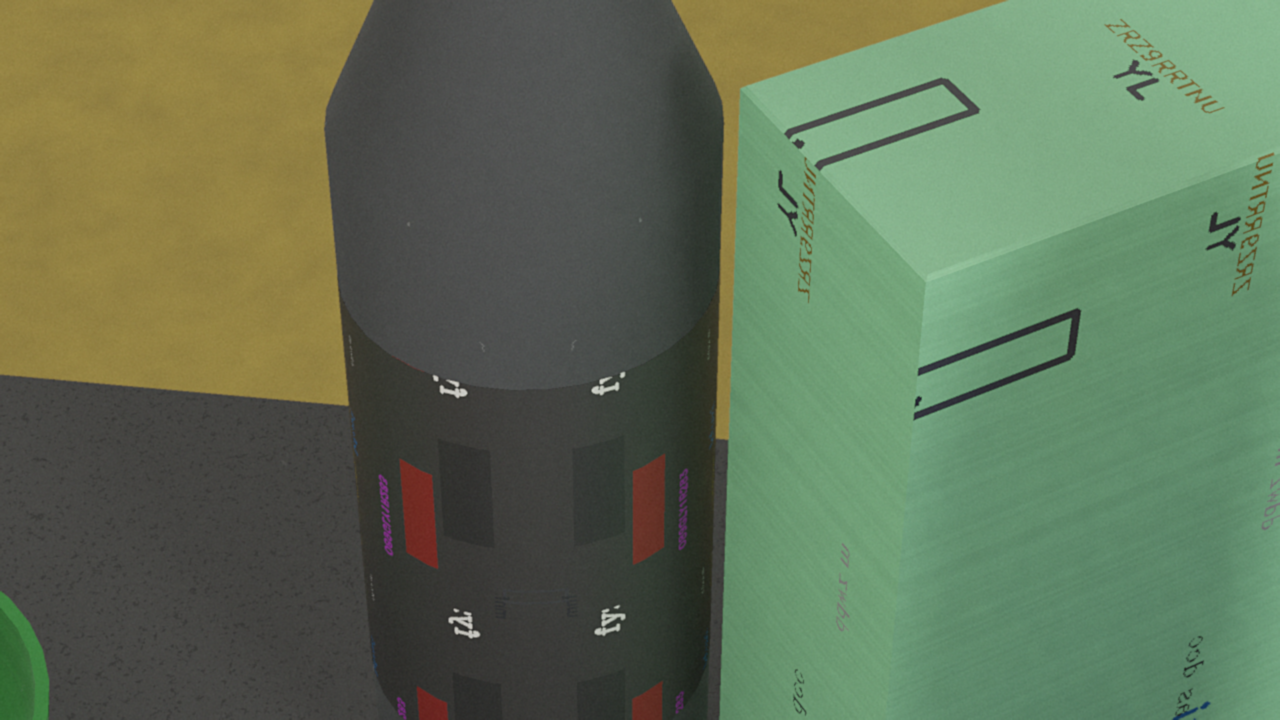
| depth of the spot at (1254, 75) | 49.5 centimetres |
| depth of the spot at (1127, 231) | 47.2 centimetres |
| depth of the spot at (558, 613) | 57.1 centimetres |
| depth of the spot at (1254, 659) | 58.0 centimetres |
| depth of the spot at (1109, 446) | 50.7 centimetres |
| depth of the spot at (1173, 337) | 49.7 centimetres |
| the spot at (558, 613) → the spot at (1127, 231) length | 15.8 centimetres |
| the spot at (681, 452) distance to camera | 56.1 centimetres |
